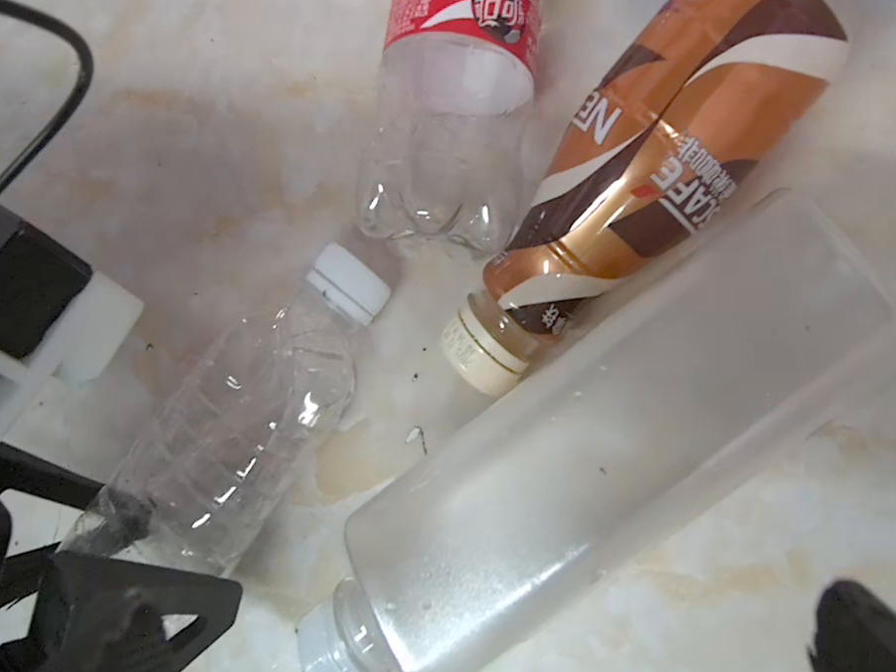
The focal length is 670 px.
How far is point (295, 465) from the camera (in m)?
0.274
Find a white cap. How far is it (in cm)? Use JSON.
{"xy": [353, 289], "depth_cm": 28.4}
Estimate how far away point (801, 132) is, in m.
0.251
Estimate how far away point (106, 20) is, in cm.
39.4
